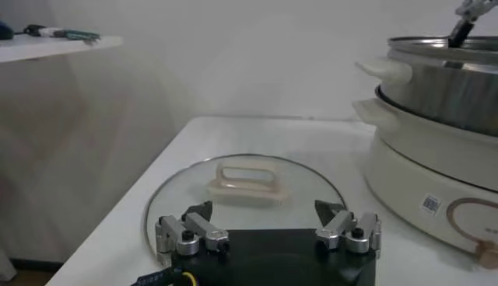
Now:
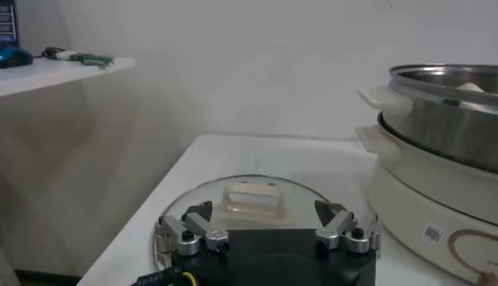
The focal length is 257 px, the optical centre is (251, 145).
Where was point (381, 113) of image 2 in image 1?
[379, 86]
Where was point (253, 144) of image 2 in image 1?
[248, 125]
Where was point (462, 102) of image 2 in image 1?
[465, 64]
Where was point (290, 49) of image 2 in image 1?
[285, 26]
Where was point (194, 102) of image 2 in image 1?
[187, 83]
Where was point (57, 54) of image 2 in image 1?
[41, 30]
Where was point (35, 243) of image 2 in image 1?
[29, 231]
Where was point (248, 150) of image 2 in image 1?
[243, 131]
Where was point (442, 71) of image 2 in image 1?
[442, 44]
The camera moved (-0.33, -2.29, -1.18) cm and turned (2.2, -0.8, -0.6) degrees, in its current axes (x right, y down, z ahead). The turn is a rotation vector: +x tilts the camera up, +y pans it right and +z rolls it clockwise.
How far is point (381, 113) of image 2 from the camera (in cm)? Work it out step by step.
In image 1: (379, 86)
Lens distortion: small
Corrected for the turn = (379, 86) rotated by (-2.2, 0.8, 0.6) degrees = (383, 97)
Shift in y = 97 − 113 = -16 px
Pixels from centre = 97 − 145 = -48 px
Depth = (focal length × move down − pixels from centre × move ahead) ÷ shift = (257 × (-2.29) − (-48) × (-1.18)) ÷ (-16) = (-588.53 − 56.64) ÷ (-16) = -645.17 ÷ (-16) = 40.3 cm
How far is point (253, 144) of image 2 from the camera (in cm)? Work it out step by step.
In image 1: (248, 125)
Lens distortion: small
Corrected for the turn = (248, 125) rotated by (-2.2, 0.8, 0.6) degrees = (252, 135)
Shift in y = 135 − 144 = -9 px, too small to triangulate
Depth ≈ 65.8 cm
